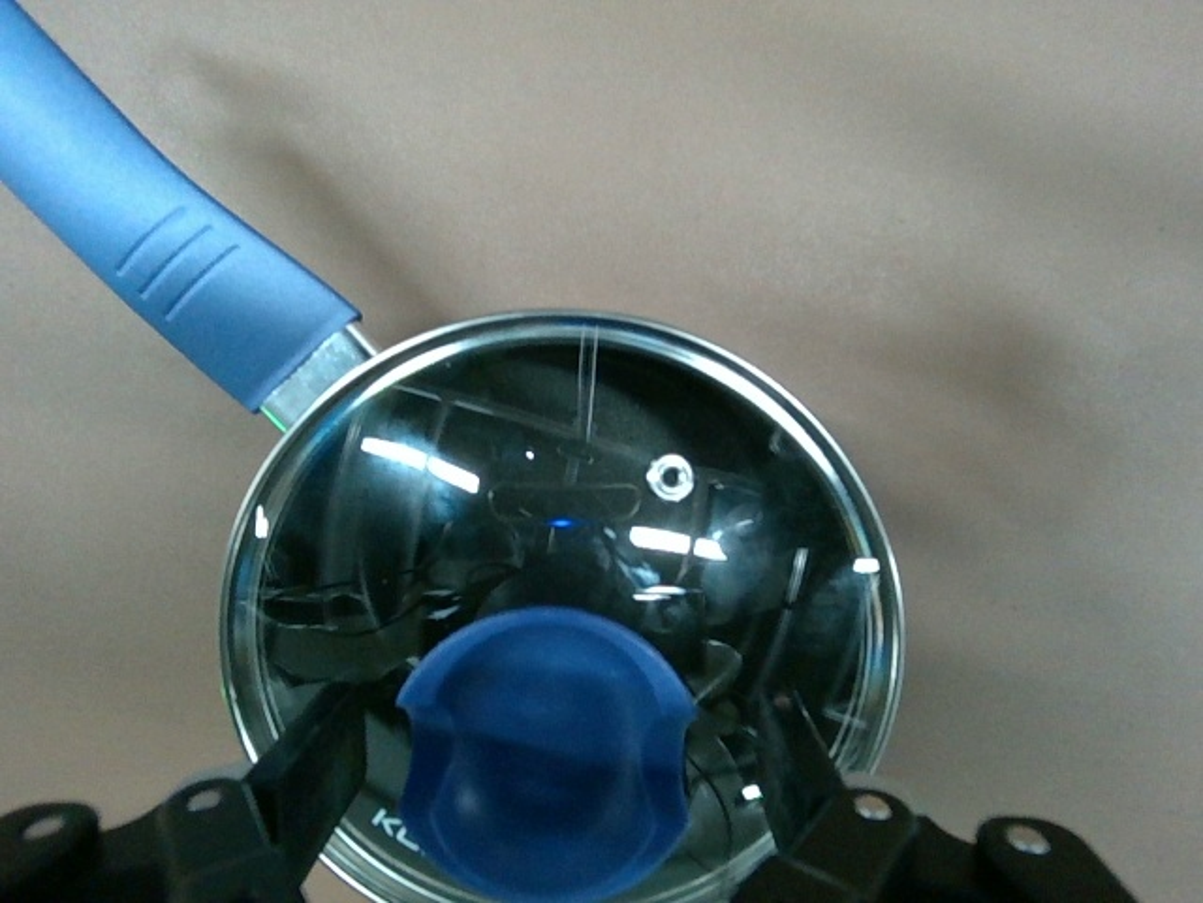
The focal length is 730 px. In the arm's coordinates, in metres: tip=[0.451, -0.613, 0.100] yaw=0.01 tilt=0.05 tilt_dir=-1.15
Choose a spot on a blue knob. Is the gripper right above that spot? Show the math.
Blue knob: pixel (546, 764)
Spot straight below the gripper: (561, 735)
Error right in the image ≈ -0.002 m
Error up in the image ≈ 0.010 m (measured in the arm's xy plane; from this camera angle, the point appears below the landing spot)
Image right, in the arm's axes = (cos(yaw), sin(yaw)) = (cos(0.01), sin(0.01)) = (1.000, 0.010)
Image up, in the arm's axes = (-sin(yaw), cos(yaw)) = (-0.010, 1.000)
Move = error right × image right + error up × image up = -0.002 × (1.000, 0.010) + 0.010 × (-0.010, 1.000) = (-0.002, 0.010) m
Goal = tip + move = (0.451, -0.613) + (-0.002, 0.010) = (0.449, -0.603) m
Distance to move = √((-0.002)² + 0.010²) = 0.010 m
Lined up (within 0.02 m)? 0.010 < 0.02, so yes
